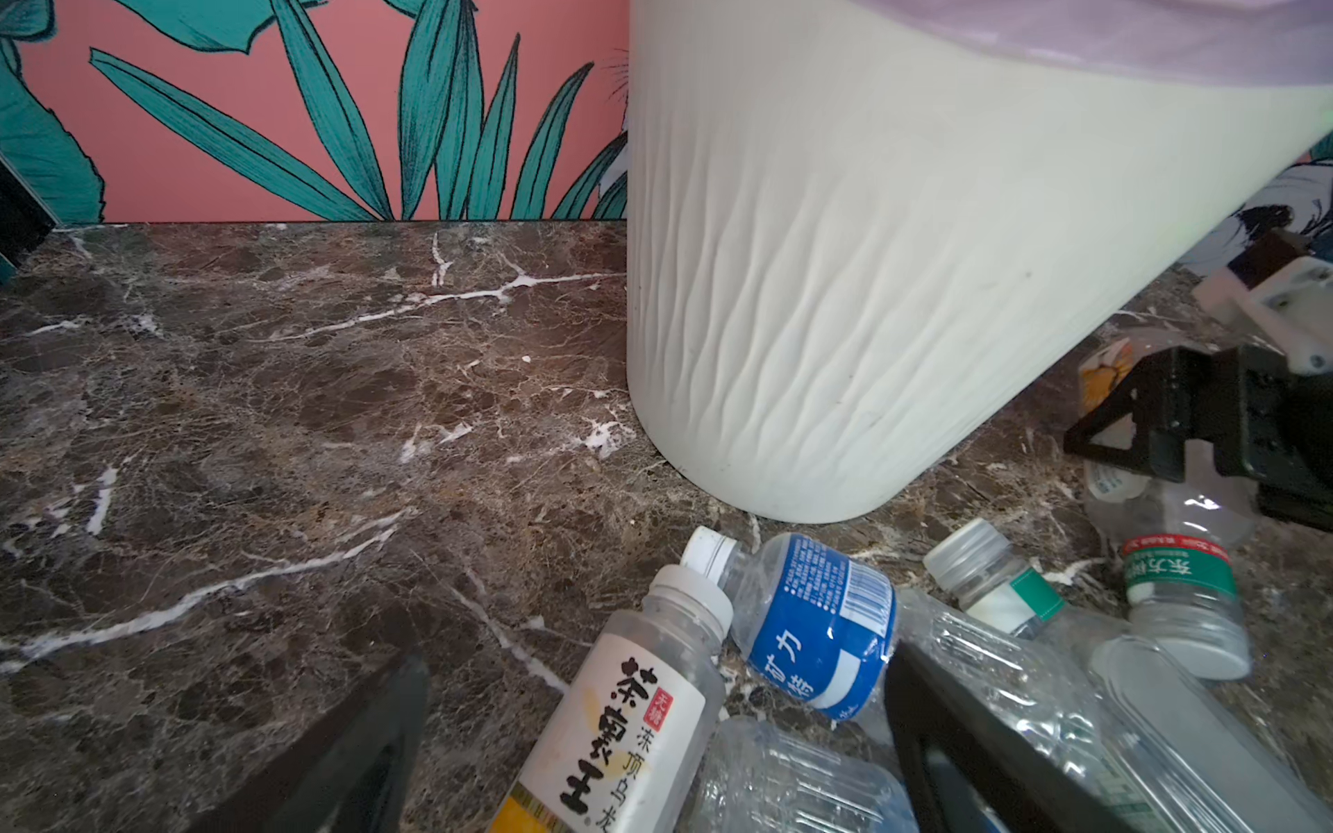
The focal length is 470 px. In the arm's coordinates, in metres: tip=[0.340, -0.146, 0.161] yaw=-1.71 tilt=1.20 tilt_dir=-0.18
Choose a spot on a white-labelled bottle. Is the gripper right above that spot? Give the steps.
White-labelled bottle: at (626, 727)
Where the gripper would land: (616, 747)
Error right in the image ≈ 0.003 m
Error up in the image ≈ 0.006 m
Image right, in the arm's axes = (cos(yaw), sin(yaw)) = (cos(-1.71), sin(-1.71)) = (-0.139, -0.990)
Image up, in the arm's axes = (-sin(yaw), cos(yaw)) = (0.990, -0.139)
Move = error right × image right + error up × image up = 0.003 × (-0.139, -0.990) + 0.006 × (0.990, -0.139) = (0.006, -0.004) m
New position = tip + move = (0.340, -0.146) + (0.006, -0.004) = (0.346, -0.150) m
Length of the move = √(0.006² + (-0.004)²) = 0.007 m
Lined up (within 0.02 m)? 0.007 < 0.02, so yes
